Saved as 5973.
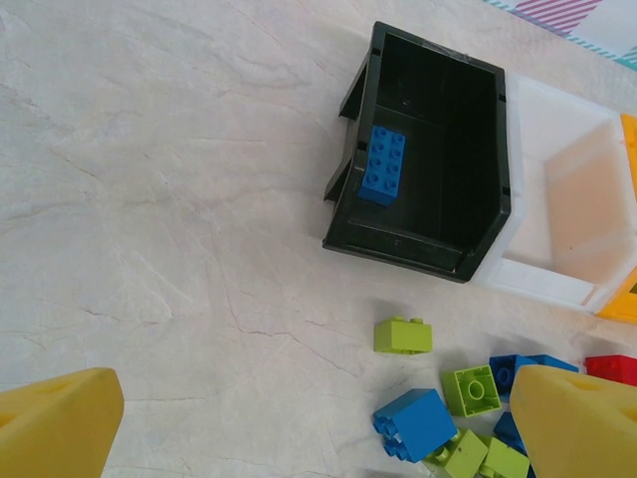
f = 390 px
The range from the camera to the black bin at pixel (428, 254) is 11.6 in.
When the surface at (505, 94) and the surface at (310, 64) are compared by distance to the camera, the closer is the surface at (505, 94).
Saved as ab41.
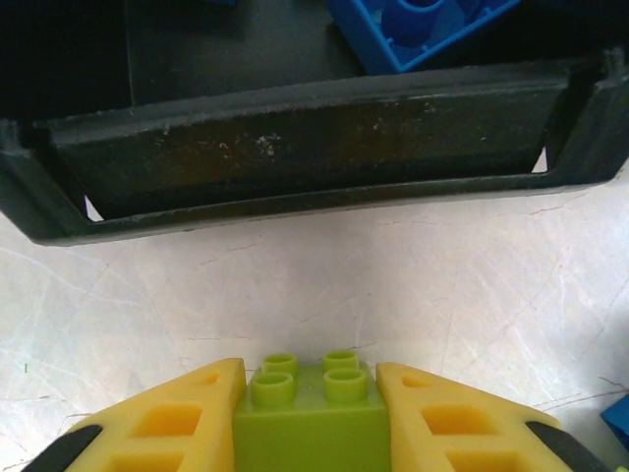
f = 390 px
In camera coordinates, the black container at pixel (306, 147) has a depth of 2.8 in.
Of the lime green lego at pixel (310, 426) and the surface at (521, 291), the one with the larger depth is the surface at (521, 291).
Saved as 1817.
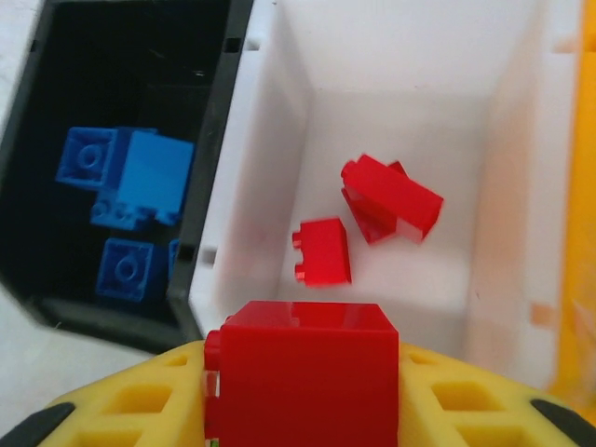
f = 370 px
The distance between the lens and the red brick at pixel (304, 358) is 3.0 in.
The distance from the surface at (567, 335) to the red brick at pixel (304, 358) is 3.3 in.
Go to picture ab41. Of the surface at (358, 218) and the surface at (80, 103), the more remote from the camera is the surface at (358, 218).
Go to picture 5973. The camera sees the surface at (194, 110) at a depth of 12.9 in.
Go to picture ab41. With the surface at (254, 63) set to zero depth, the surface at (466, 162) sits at -1.3 in.
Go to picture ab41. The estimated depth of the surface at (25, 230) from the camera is 3.0 in.
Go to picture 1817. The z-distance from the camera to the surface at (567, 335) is 4.1 in.
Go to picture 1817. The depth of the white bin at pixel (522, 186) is 4.9 in.
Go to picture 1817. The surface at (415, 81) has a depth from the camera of 7.6 in.
